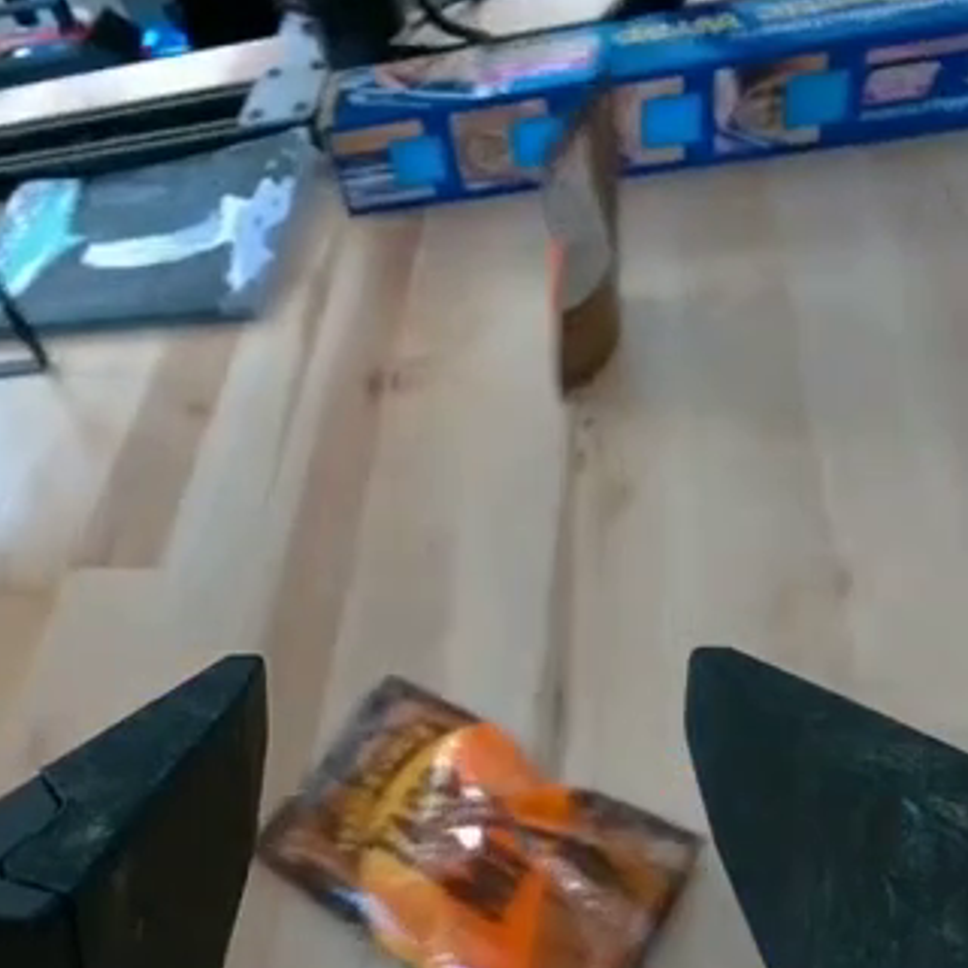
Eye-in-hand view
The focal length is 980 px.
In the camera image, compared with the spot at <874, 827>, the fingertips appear higher.
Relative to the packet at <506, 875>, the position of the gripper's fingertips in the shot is higher.
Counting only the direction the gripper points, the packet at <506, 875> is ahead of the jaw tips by 13.5 centimeters.
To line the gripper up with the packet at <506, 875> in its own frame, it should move 2.7 centimeters right and 13.6 centimeters down.
